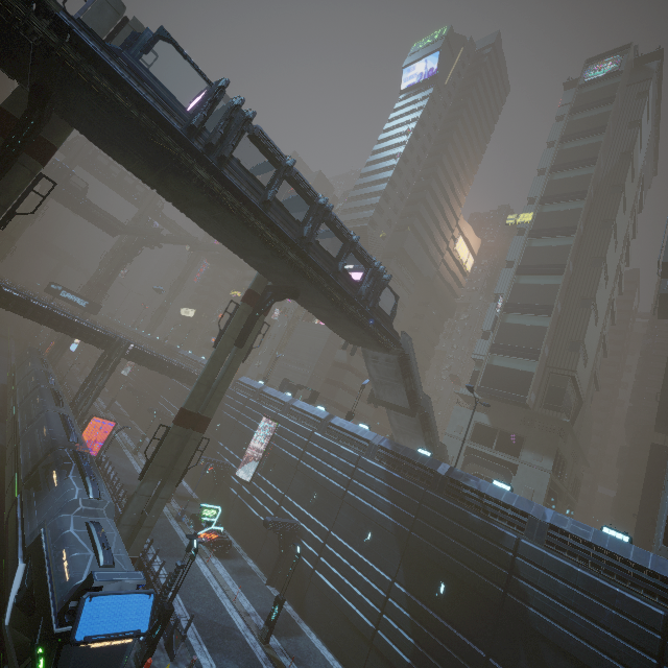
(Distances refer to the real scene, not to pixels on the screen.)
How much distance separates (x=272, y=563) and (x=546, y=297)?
4157cm

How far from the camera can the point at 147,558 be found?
22750mm

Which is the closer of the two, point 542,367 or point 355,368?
point 542,367

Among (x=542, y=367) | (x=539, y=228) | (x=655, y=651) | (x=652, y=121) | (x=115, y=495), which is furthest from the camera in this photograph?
(x=652, y=121)

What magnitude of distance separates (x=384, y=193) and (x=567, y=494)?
5258cm

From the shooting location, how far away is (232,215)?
16.4 metres

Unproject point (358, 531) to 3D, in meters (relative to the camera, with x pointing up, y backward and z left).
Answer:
(-14.61, -24.67, -1.81)

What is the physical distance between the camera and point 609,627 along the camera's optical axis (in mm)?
15359

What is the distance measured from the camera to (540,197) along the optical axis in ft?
159

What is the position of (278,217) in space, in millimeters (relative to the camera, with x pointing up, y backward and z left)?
(6163, -17688, 2957)

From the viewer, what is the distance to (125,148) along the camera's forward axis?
48.9 feet

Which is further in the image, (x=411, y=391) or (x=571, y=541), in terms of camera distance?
(x=411, y=391)

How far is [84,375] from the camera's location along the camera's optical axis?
249ft

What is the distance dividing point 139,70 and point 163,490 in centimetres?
2171

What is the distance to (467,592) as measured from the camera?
63.1 ft

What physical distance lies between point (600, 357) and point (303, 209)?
5567cm

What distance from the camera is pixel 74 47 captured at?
37.6 ft

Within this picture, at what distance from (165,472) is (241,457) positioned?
1574cm

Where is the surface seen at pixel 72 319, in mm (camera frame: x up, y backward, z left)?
(1396, -33094, 25906)

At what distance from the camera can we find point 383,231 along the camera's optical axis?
59625 mm

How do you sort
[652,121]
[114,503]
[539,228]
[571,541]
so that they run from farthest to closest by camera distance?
[652,121] > [539,228] > [114,503] > [571,541]

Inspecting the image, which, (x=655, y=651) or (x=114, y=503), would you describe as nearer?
(x=655, y=651)

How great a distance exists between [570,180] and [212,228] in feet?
169
